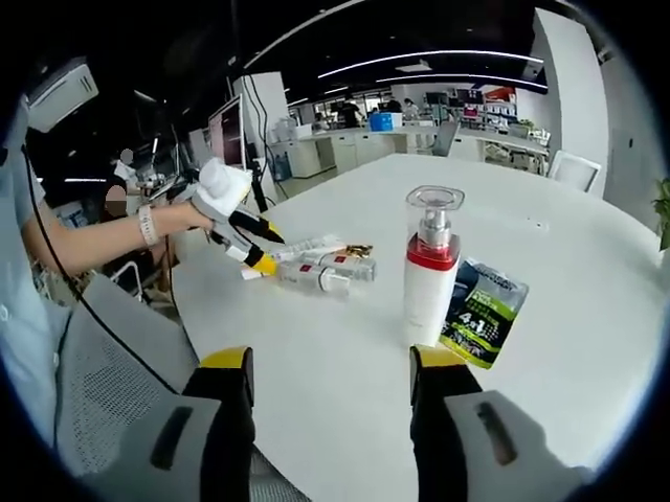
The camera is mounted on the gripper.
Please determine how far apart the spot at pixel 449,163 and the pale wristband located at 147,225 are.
About 1020 millimetres, straight-line.
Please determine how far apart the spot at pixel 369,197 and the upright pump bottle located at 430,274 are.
About 477 millimetres, straight-line.
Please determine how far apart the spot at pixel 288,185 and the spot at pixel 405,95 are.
About 3850 millimetres, straight-line.
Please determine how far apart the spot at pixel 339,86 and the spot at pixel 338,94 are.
About 236 millimetres, straight-line.
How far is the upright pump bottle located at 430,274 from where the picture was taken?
Depth: 146 millimetres.
